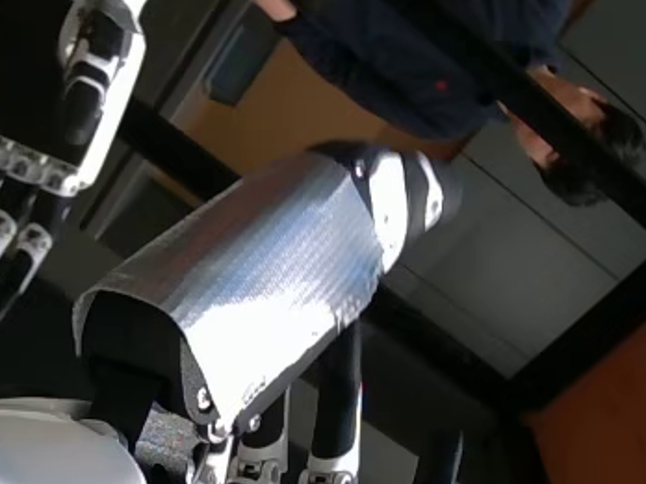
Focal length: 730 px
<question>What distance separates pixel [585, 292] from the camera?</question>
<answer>That's 2.31 metres.</answer>
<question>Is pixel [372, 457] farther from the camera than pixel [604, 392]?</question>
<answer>Yes.</answer>
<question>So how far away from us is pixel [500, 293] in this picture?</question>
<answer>The depth is 2.34 metres.</answer>
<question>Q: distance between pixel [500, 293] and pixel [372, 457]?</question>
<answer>I'd say 0.67 metres.</answer>
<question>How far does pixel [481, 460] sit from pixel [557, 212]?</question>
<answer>Roughly 0.93 metres.</answer>
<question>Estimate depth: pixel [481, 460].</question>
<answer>Depth: 2.53 metres.</answer>
